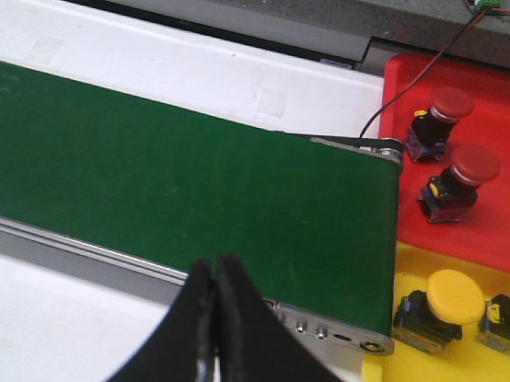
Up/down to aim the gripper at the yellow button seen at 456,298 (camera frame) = down
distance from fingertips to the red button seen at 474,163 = 13.1 inches
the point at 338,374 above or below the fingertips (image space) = below
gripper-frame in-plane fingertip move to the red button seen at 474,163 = right: 8.2 inches, down: 2.2 inches
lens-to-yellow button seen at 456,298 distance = 11.9 inches
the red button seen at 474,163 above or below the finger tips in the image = above
